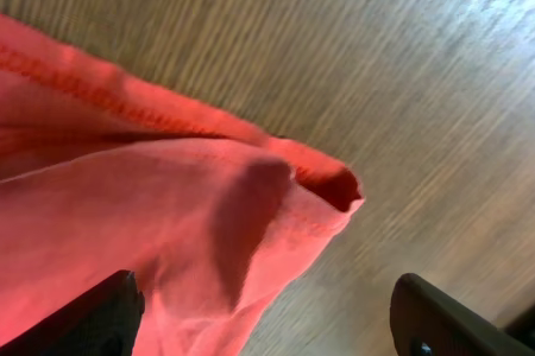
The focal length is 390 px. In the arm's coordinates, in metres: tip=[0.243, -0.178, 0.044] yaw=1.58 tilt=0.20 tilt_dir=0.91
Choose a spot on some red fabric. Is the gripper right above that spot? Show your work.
Red fabric: pixel (74, 176)
Where the gripper would land: (243, 174)
Gap right in the image: about -0.057 m
Gap up in the image: about 0.005 m
Image right, in the arm's axes = (cos(yaw), sin(yaw)) = (cos(1.58), sin(1.58)) = (-0.009, 1.000)
Image up, in the arm's axes = (-sin(yaw), cos(yaw)) = (-1.000, -0.009)
Move = gap right * image right + gap up * image up = -0.057 * (-0.009, 1.000) + 0.005 * (-1.000, -0.009) = (-0.004, -0.057) m
Target = tip + move = (0.243, -0.178) + (-0.004, -0.057) = (0.239, -0.235) m
Length of the move = sqrt((-0.004)^2 + (-0.057)^2) = 0.057 m
Lined up (within 0.02 m)? 0.057 >= 0.02, so no
